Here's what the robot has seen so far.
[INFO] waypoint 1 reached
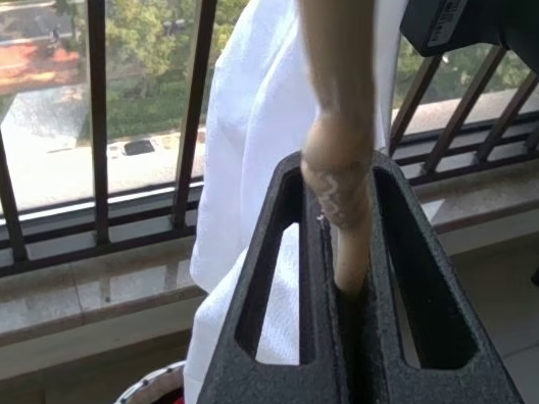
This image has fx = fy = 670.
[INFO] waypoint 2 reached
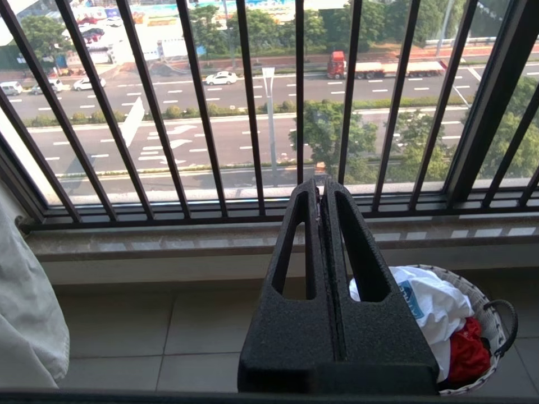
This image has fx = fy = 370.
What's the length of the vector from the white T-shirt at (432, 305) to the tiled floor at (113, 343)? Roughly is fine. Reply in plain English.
It comes to 1.16 meters.
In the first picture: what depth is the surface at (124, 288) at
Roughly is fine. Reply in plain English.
The camera is 0.92 meters from the surface at (124, 288).
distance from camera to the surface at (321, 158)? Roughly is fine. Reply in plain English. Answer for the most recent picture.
Looks like 1.26 meters.
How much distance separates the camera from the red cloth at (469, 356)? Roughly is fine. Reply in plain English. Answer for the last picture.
Depth: 0.80 meters.
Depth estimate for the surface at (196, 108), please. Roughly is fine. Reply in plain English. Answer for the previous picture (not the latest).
About 0.79 meters from the camera.
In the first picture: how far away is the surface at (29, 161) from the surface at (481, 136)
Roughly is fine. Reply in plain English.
Best guess: 0.77 meters.
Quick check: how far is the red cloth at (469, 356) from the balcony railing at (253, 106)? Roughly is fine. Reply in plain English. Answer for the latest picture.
Approximately 0.86 meters.
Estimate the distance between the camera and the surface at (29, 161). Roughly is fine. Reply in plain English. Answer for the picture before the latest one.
The surface at (29, 161) sits about 0.78 meters away.
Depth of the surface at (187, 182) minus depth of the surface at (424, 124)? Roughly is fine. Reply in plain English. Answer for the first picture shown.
Something like -0.24 meters.
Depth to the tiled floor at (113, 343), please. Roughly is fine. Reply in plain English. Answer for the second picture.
1.39 meters.
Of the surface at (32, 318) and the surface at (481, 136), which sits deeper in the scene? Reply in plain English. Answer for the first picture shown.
The surface at (481, 136), I'd say.
